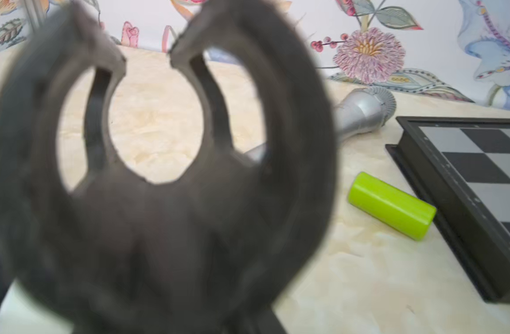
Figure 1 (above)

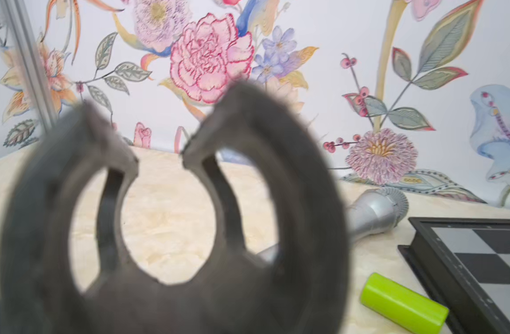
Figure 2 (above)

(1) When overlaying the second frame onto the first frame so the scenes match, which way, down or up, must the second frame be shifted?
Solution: up
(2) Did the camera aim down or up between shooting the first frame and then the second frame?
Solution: up
